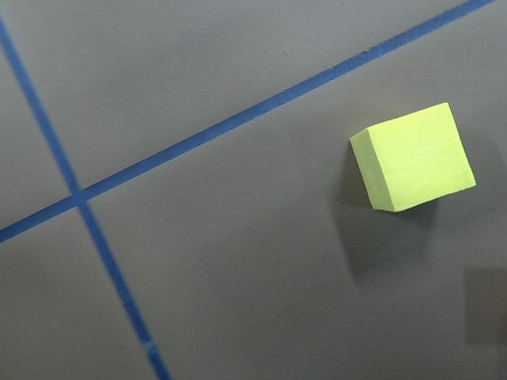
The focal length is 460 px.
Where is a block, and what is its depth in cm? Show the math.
Pixel: (410, 156)
Edge pixels: (397, 118), (426, 202)
Span in the image = sqrt((426 - 397)^2 + (202 - 118)^2) = 89 px
Actual span: about 6.2 cm
Distance from the camera = focal length * actual span / span in the image = 460 * 6.2 / 89 = 32.0 cm
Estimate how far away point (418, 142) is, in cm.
32.0
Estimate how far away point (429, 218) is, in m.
0.378
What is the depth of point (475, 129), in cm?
38.0
